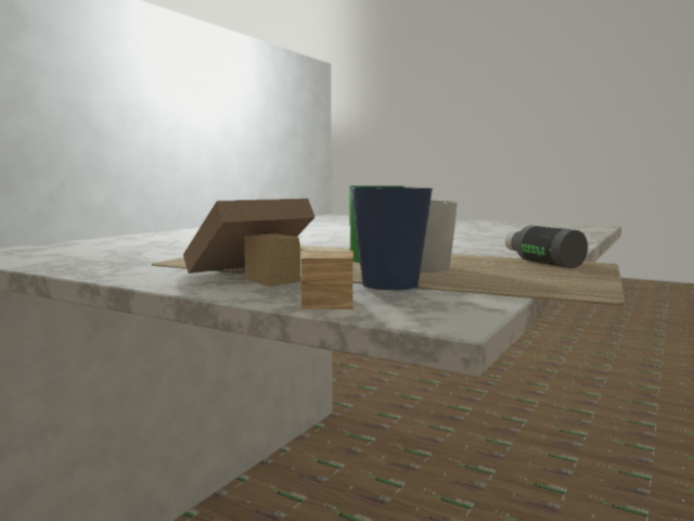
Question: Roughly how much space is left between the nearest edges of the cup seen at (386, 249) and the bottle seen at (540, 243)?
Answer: 21.3 cm.

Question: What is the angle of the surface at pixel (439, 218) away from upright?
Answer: 4 degrees.

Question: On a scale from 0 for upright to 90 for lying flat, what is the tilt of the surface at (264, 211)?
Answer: 34 degrees.

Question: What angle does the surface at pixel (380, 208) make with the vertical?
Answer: 7 degrees.

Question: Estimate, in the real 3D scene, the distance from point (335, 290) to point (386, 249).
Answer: 9.4 cm.

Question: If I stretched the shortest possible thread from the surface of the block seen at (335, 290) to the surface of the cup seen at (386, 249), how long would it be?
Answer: 3.7 cm.

